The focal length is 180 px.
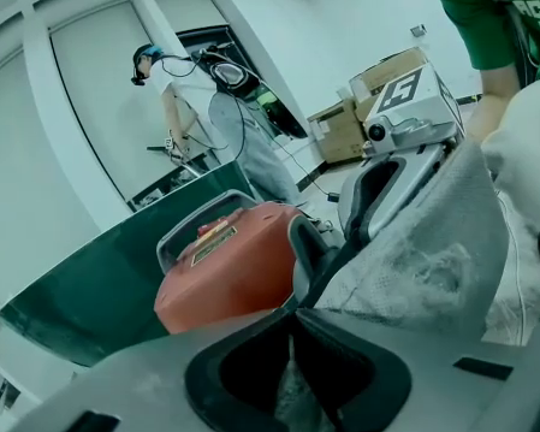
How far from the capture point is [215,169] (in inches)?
26.24

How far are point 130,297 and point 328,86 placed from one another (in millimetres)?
2464

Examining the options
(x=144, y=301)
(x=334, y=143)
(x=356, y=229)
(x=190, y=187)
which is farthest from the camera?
(x=334, y=143)

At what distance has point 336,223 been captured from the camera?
90.3 cm

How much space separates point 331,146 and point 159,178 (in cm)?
145.5

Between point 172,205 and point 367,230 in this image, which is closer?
point 367,230

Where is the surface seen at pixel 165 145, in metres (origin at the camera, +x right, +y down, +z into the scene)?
(-0.796, -0.537, 1.256)

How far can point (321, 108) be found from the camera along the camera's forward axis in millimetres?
1744

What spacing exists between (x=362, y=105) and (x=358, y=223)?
1.405 metres

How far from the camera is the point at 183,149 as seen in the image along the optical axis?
4.278ft

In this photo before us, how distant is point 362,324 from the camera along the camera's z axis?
2.85 inches

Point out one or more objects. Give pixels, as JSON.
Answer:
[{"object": "vacuum", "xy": [230, 267]}]

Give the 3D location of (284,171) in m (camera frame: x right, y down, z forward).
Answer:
(0.086, -0.274, 1.098)

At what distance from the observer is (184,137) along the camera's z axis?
4.280 feet

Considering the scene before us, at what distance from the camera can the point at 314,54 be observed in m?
1.711

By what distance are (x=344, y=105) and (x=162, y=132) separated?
1.403m

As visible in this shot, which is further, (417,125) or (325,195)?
(325,195)

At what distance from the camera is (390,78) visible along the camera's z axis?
2.859 ft
